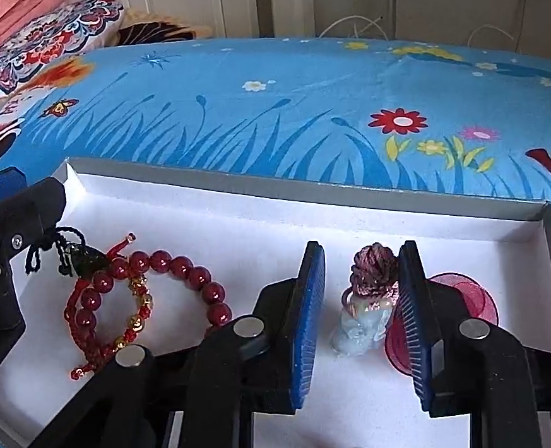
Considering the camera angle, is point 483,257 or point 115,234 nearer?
point 483,257

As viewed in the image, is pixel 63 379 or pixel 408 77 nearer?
pixel 63 379

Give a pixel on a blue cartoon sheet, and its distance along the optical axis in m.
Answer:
(421, 129), 0.254 m

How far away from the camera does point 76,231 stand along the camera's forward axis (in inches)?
8.77

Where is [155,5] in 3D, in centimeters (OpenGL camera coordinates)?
(-32.0, 50.8, -81.5)

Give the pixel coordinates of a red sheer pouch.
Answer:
(469, 293)

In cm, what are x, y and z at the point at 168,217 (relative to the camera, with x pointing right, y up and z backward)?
(-6.2, 0.2, -22.1)

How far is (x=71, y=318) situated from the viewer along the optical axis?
182mm

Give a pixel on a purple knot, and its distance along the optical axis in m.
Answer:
[373,271], 0.115 m

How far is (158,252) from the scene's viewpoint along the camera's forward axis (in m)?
0.196

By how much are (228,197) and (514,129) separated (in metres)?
0.206

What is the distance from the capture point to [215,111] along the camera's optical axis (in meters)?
0.304

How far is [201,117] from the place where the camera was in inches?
11.84

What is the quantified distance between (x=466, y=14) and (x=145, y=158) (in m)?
0.586

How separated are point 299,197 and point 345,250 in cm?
3.5

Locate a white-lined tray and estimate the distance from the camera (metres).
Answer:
(295, 211), 0.200 metres

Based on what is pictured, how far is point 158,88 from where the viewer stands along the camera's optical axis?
33.8 cm

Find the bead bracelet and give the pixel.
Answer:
[197,280]

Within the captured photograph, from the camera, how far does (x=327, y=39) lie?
357 mm

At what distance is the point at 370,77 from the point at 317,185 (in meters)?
0.167

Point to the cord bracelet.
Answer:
[96, 312]

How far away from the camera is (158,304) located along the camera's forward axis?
7.46 inches

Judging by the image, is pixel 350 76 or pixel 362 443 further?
pixel 350 76
